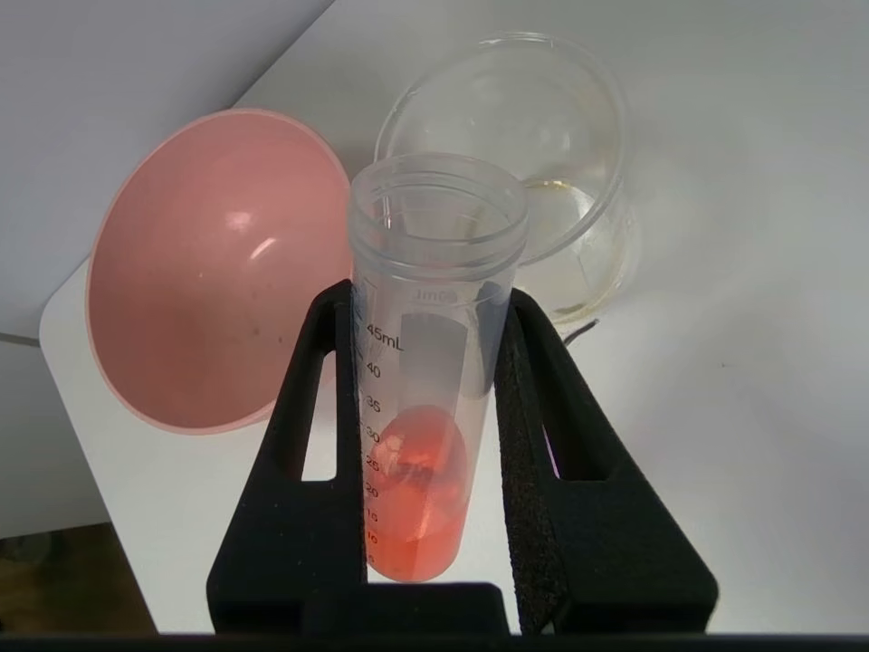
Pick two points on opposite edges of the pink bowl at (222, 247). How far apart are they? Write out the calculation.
Actual span ≈ 14.8 cm
Edge pixels: (132, 410), (297, 122)
Span in the image = √((297 - 132)² + (410 - 122)²) = 332 px
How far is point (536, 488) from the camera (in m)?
0.080
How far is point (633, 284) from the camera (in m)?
0.260
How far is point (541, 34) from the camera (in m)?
0.298
